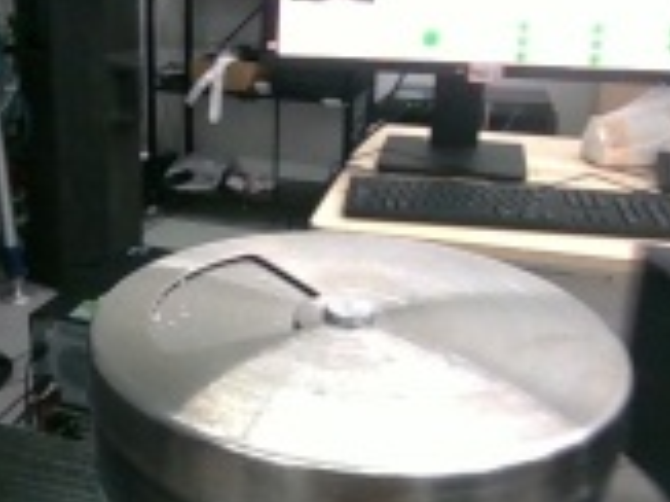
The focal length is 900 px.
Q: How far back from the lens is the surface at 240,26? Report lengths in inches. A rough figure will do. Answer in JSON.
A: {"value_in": 123}
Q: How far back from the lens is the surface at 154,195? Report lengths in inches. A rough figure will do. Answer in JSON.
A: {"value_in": 117}
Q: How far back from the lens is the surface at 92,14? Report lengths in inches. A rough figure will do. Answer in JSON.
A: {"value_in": 87}
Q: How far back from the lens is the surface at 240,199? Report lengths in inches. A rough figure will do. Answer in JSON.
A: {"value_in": 116}
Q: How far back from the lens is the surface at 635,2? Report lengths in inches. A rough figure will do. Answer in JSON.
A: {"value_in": 51}
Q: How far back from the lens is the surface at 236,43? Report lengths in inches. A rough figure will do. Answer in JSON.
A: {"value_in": 122}
